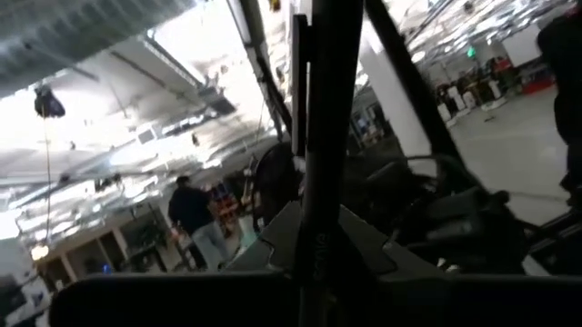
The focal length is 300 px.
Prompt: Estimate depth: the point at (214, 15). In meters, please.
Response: Relative to the camera, the point at (214, 15) sits at a depth of 3.046 meters.

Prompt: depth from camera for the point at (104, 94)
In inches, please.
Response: The point at (104, 94) lies at roughly 142.9 inches from the camera.

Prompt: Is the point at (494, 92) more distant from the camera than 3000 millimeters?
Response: Yes

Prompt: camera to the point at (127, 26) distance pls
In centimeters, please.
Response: Looking through the camera, the point at (127, 26) is about 215.9 centimeters away.

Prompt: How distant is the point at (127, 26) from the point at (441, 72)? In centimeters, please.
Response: Going straight from the point at (441, 72) to the point at (127, 26) covers 482.9 centimeters.

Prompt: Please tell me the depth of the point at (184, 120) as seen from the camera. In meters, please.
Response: Measured from the camera, the point at (184, 120) is 4.898 meters away.

